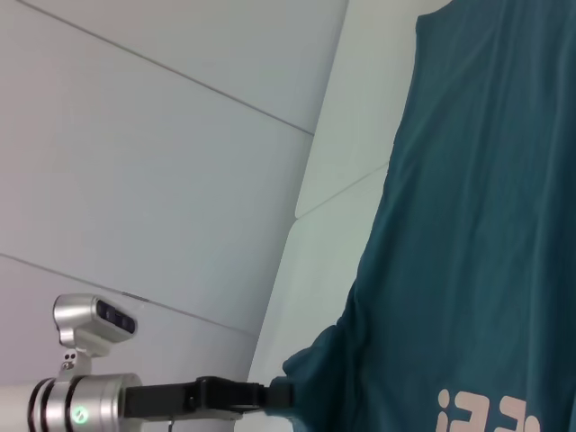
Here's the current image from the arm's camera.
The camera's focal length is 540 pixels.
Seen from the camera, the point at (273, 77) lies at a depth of 105.0 centimeters.
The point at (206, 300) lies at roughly 97.9 centimeters from the camera.
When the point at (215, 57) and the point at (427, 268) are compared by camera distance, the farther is the point at (215, 57).
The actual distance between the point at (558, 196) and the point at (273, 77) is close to 76.2 centimeters.
